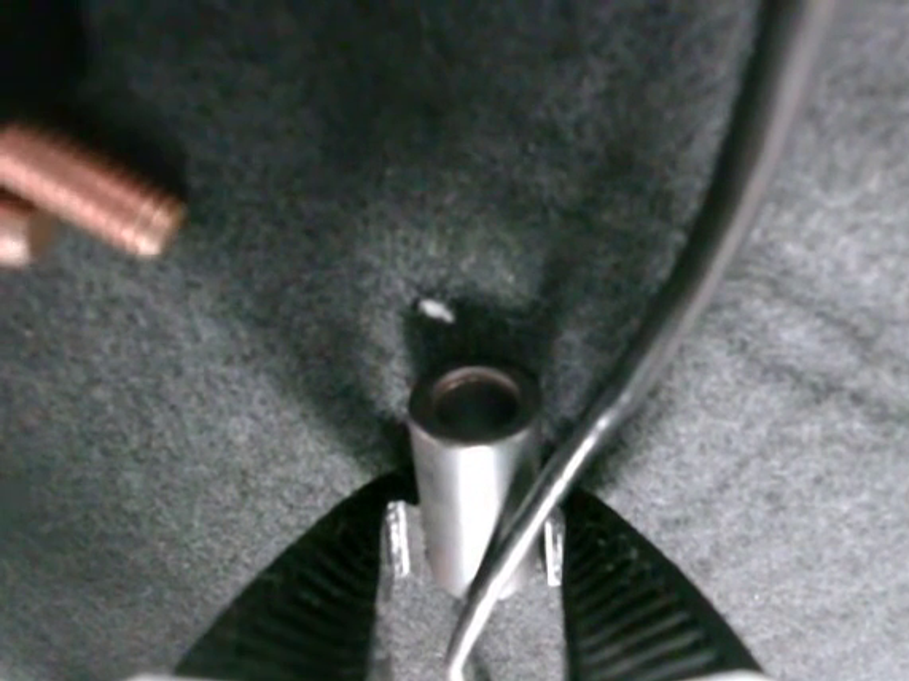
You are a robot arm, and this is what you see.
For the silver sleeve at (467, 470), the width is 2 centimeters.
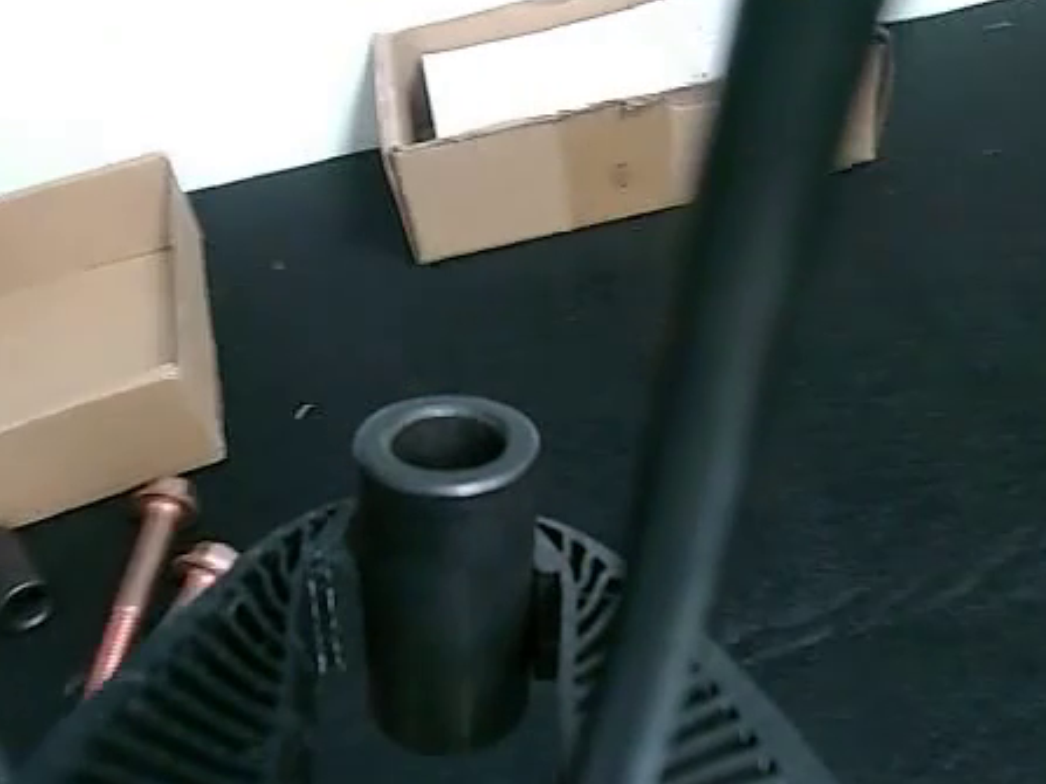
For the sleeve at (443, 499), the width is 2 centimeters.
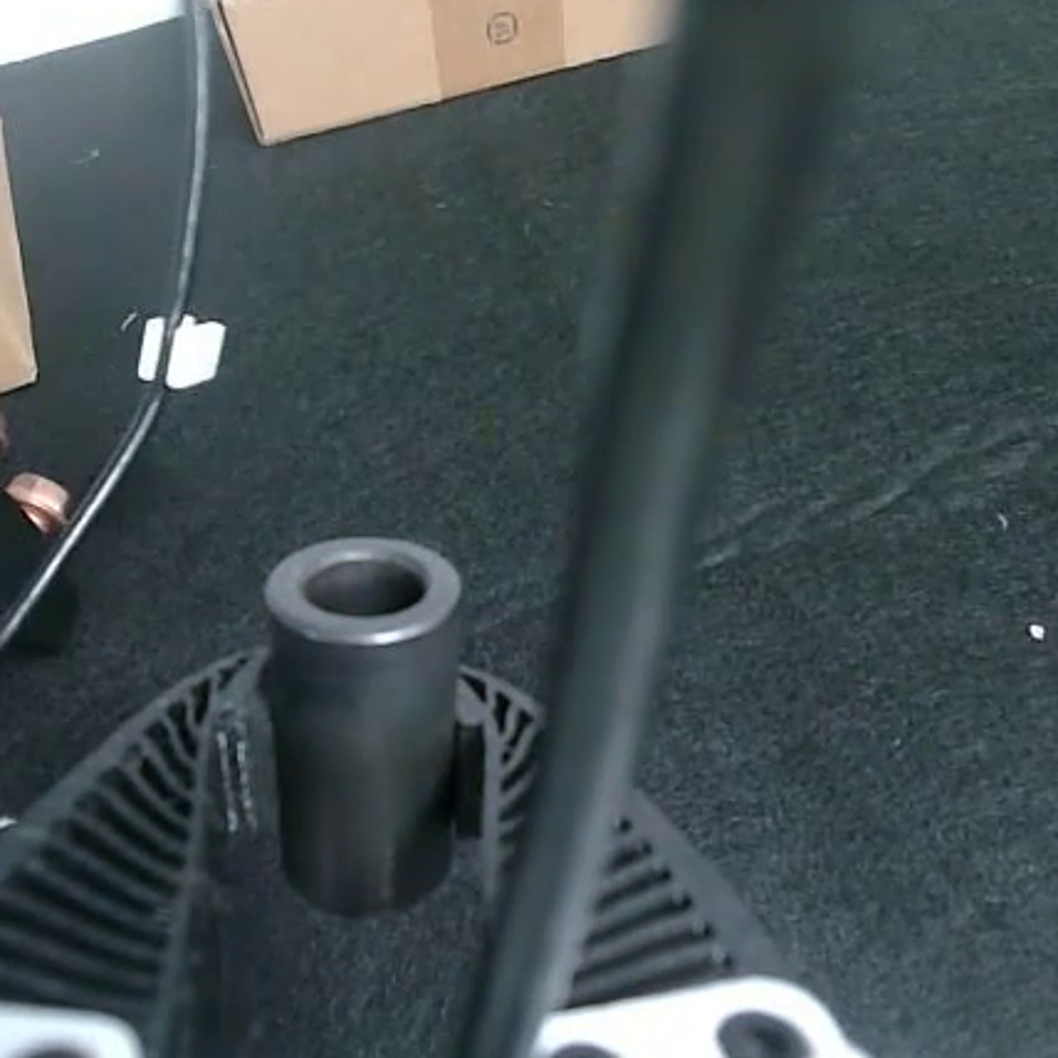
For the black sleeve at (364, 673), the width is 2 centimeters.
